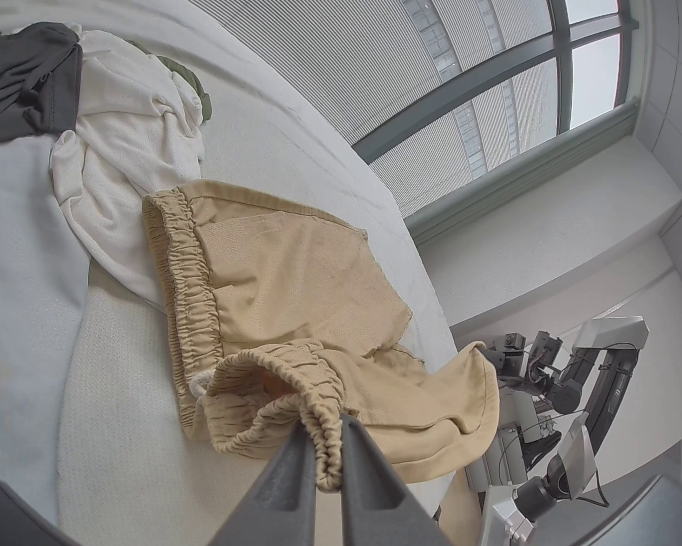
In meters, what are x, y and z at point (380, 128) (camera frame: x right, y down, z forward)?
(0.247, -0.877, 1.344)

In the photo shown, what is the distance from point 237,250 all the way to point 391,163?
156.6 cm

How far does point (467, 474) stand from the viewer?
1.737 metres

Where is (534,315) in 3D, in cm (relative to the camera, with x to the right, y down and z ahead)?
(198.8, 39.5, 206.4)

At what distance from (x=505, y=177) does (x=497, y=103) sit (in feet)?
1.889

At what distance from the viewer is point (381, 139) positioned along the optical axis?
52.70 inches

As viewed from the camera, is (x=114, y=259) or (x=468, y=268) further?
(x=468, y=268)

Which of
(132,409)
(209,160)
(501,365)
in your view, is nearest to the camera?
(132,409)

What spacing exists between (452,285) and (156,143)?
84.69 inches

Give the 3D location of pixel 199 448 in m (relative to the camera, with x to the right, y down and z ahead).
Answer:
(-0.087, 0.109, 0.112)

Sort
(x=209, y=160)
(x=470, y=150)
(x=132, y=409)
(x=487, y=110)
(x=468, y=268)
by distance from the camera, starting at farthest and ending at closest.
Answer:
(x=468, y=268) > (x=470, y=150) > (x=487, y=110) > (x=209, y=160) > (x=132, y=409)

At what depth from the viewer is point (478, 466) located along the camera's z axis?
1.708 m

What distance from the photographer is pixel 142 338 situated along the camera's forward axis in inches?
4.67

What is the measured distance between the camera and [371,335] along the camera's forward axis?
0.329 metres

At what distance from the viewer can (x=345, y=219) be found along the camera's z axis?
0.523 metres

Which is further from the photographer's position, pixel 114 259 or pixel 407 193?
pixel 407 193

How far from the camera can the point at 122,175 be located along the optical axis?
0.122 m

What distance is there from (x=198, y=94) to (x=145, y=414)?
34.1 centimetres

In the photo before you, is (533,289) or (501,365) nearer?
(501,365)

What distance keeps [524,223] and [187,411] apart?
7.822ft

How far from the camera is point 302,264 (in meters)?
0.281

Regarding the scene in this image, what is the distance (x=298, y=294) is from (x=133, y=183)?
0.174 meters

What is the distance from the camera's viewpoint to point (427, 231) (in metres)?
1.980
